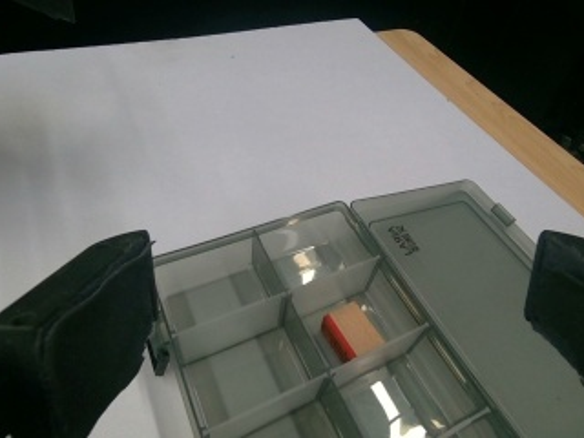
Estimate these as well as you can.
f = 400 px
Comparing how far point 347,254 and point 550,223 are from the camera, the farther is point 550,223.
The camera is separated from point 39,276 by 25.5 cm.
Of the pair point 10,281 and point 475,188, the one farther out is point 475,188.
